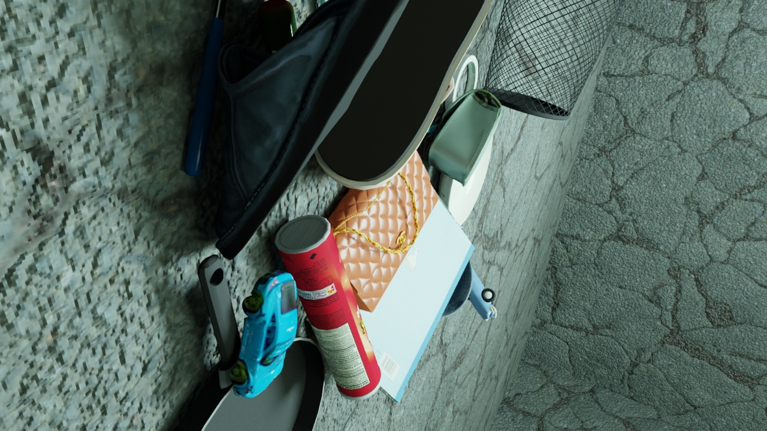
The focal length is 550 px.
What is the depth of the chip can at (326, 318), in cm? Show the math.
Edges: (296, 217), (362, 397)
Actual size across the line of sight ≈ 18.9 cm
Size in pixels = √((362 − 296)² + (397 − 217)²) = 192 px
Distance = focal length × actual size ÷ size in pixels = 550 × 18.9 ÷ 192 = 54.1 cm
